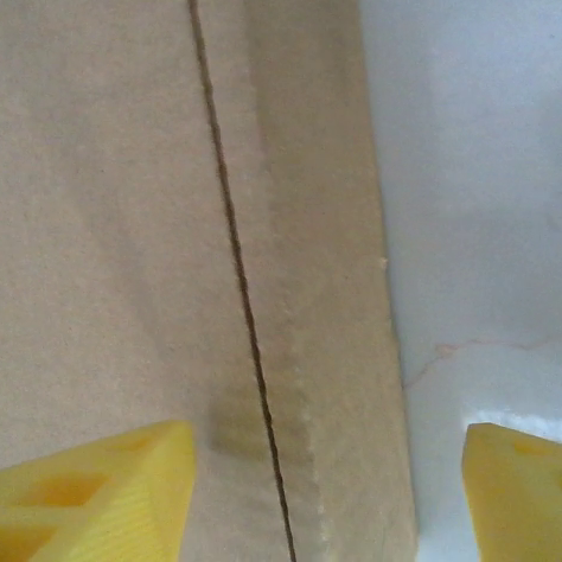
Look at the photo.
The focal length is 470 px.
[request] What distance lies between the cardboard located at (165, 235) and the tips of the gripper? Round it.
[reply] 2 inches
